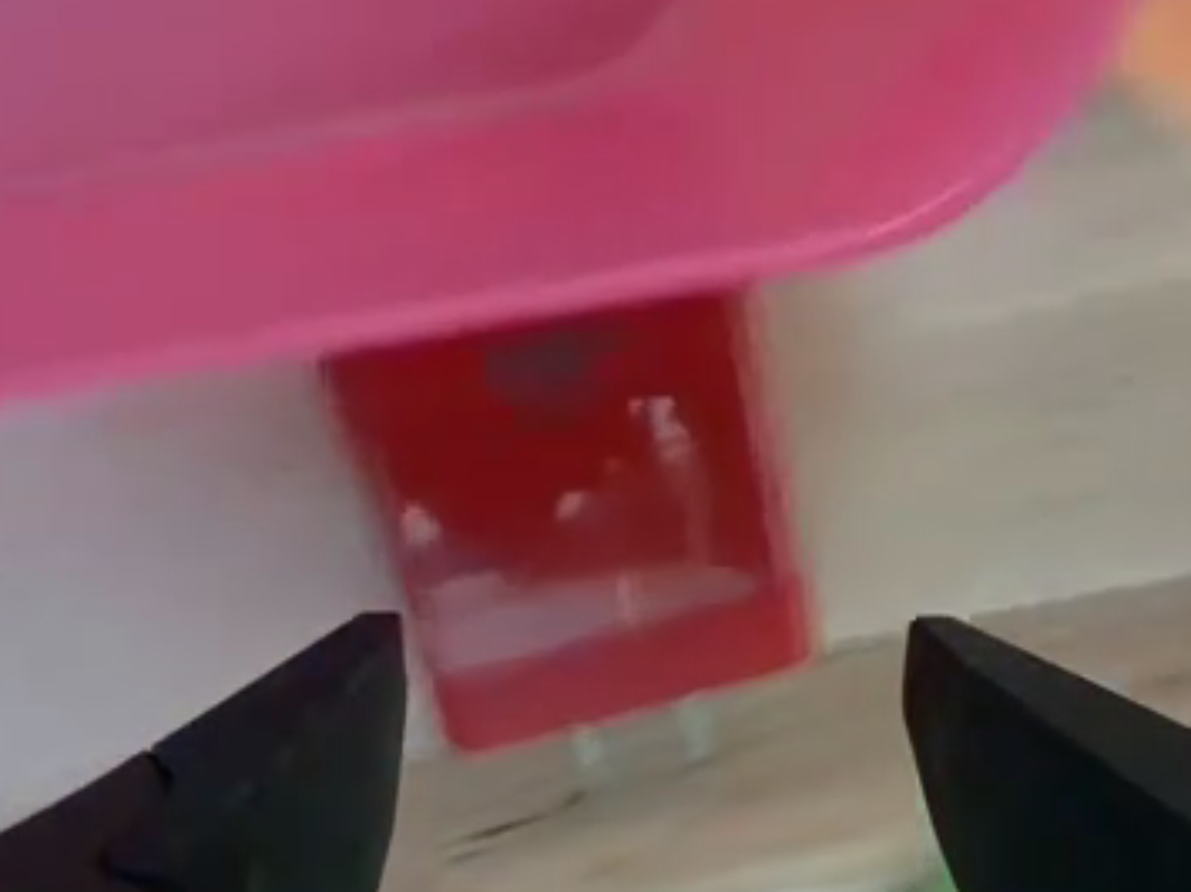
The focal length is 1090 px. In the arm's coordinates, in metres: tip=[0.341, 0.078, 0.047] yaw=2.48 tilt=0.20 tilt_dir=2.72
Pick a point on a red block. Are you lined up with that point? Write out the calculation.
Red block: at (575, 508)
Where the gripper would land: (618, 623)
Offset right in the image: about -0.005 m
Offset up in the image: about 0.014 m
Image right, in the arm's axes = (cos(yaw), sin(yaw)) = (cos(2.48), sin(2.48)) = (-0.789, 0.614)
Image up, in the arm's axes = (-sin(yaw), cos(yaw)) = (-0.614, -0.789)
Move = offset right * image right + offset up * image up = -0.005 * (-0.789, 0.614) + 0.014 * (-0.614, -0.789) = (-0.005, -0.014) m
Target = tip + move = (0.341, 0.078) + (-0.005, -0.014) = (0.336, 0.064) m
Distance to move = sqrt((-0.005)^2 + (-0.014)^2) = 0.015 m
Lined up (within 0.02 m)? 0.015 < 0.02, so yes
